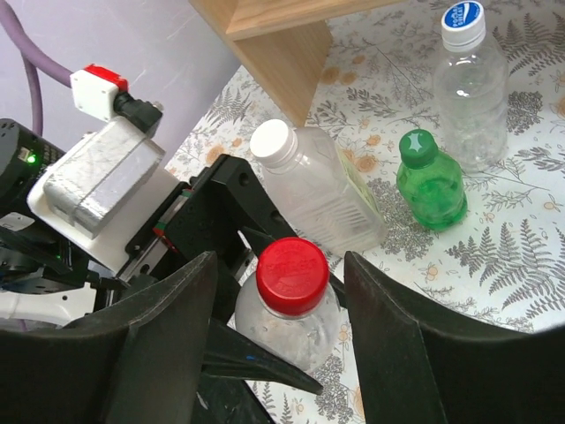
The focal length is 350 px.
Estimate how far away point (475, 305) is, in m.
0.373
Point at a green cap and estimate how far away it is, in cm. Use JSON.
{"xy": [418, 147], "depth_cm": 29.8}
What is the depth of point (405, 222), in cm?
44.6
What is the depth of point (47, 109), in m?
0.609
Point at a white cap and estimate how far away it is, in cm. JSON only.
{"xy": [463, 26], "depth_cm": 26.2}
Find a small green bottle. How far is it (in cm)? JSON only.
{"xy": [428, 177], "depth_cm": 32.1}
